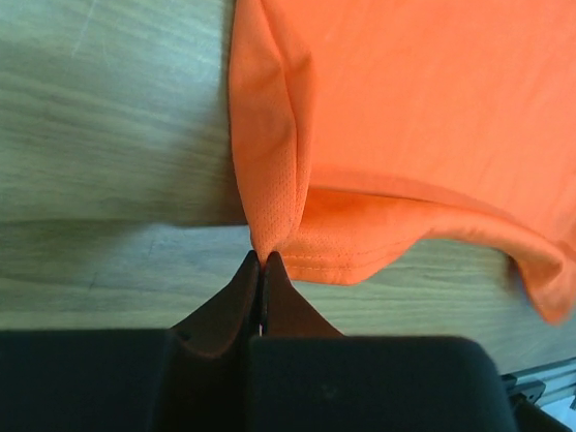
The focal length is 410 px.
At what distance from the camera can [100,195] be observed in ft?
0.48

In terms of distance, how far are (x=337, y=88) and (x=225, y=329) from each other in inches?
5.76

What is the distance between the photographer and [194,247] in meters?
0.18

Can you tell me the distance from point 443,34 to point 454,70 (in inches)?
0.99

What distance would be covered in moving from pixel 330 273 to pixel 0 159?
14.8 centimetres

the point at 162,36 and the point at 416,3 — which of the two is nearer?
the point at 162,36

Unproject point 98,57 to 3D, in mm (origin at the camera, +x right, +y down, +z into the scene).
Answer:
(-63, -53, 132)

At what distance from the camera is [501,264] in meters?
0.37

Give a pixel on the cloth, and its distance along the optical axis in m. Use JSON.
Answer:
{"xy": [433, 92], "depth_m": 0.235}

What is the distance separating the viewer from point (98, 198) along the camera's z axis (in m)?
0.15

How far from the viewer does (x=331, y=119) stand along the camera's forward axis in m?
0.20

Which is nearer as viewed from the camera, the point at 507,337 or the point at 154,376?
the point at 154,376

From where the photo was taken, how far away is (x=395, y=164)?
0.24m

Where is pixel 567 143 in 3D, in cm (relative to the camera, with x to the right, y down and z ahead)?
(24.6, -6.4, 35.7)

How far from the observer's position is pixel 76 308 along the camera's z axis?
15.6 cm

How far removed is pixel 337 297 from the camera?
24.7 centimetres

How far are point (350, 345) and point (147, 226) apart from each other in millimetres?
143

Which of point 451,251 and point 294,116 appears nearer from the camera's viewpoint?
point 294,116
